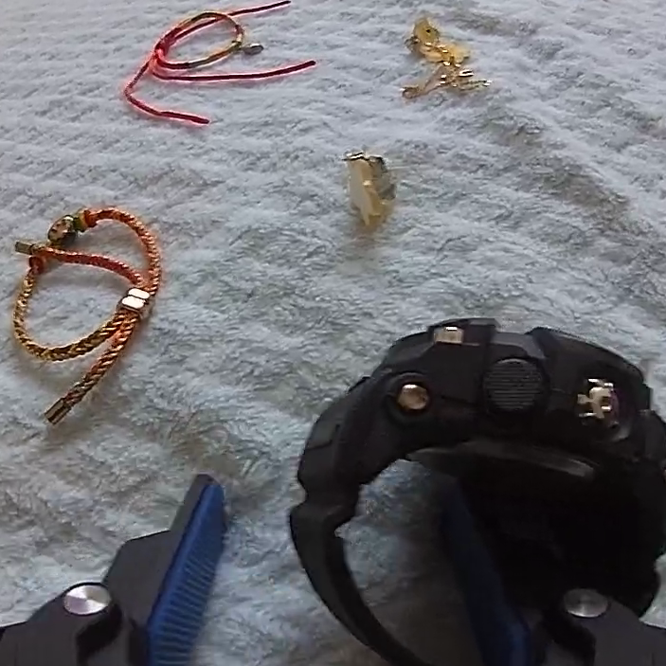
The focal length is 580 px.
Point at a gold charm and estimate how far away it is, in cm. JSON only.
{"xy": [369, 180], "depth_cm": 15.9}
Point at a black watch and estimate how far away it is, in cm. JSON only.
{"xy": [543, 420], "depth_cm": 7.7}
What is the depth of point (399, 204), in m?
0.168
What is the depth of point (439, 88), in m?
0.207
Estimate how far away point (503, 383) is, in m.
0.078
